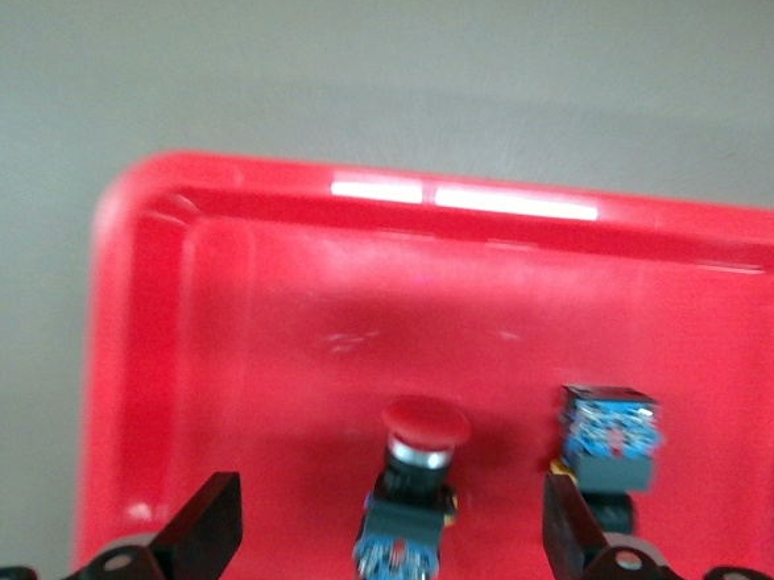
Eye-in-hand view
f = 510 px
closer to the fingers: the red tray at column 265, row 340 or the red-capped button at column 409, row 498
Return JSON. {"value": "red-capped button"}
